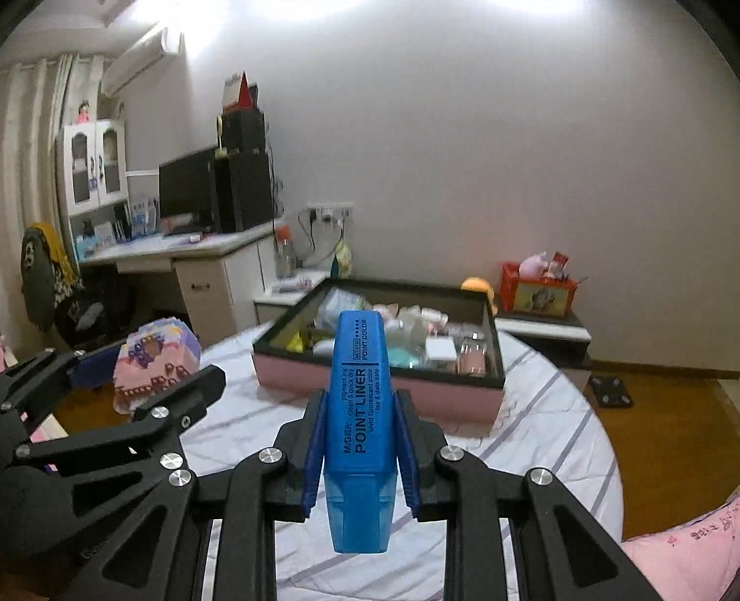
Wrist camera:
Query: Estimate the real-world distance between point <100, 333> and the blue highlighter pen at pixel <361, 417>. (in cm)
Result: 196.7 centimeters.
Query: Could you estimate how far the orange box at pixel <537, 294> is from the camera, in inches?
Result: 44.7 inches.
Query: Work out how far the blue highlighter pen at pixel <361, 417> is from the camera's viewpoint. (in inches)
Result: 3.9 inches.
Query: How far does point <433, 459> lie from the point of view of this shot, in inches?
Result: 2.9 inches.
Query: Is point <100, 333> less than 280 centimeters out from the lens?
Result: Yep.
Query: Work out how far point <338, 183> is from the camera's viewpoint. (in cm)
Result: 136.8 centimeters.
